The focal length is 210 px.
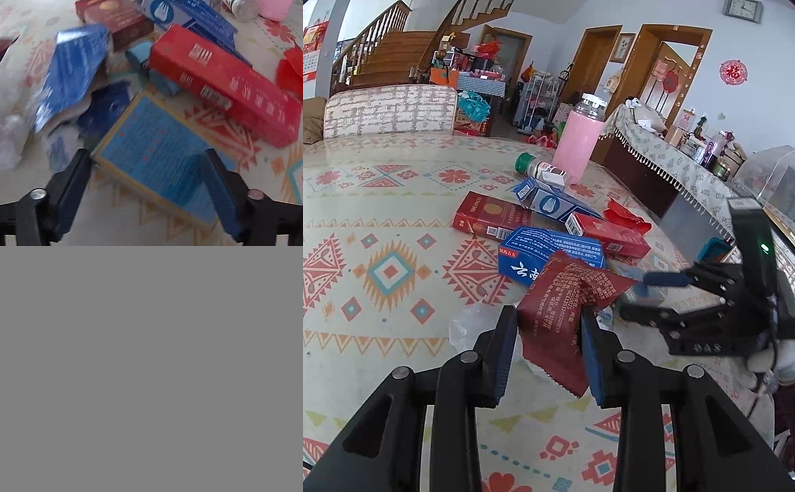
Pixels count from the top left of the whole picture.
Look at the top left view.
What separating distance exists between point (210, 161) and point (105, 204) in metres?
0.077

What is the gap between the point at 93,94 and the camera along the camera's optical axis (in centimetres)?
14.6

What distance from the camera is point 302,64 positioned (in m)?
0.178

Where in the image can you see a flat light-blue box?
(155, 145)

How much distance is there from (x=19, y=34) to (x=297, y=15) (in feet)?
1.505

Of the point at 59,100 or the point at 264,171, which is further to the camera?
the point at 264,171

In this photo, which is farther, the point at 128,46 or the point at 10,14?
the point at 10,14

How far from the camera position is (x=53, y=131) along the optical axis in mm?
131

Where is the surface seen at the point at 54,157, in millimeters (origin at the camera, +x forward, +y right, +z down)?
(126, -62, 24)

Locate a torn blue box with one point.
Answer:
(73, 70)

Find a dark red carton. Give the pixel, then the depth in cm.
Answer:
(114, 15), 19.9 cm

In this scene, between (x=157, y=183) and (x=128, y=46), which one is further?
(x=128, y=46)

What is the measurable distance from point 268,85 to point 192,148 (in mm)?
87

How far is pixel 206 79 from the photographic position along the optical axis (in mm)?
143

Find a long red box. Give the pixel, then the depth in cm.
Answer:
(224, 80), 14.4 cm

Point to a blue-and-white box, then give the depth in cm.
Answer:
[183,9], 16.9 cm

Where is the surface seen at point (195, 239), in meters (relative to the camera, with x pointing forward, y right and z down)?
(0.126, 0.030, 0.080)

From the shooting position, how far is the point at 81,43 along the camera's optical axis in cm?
15.0

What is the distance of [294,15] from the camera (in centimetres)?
27.6

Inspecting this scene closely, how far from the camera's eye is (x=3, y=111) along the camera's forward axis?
6.11 inches

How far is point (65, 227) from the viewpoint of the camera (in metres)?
0.071

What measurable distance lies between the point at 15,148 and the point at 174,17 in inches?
6.88
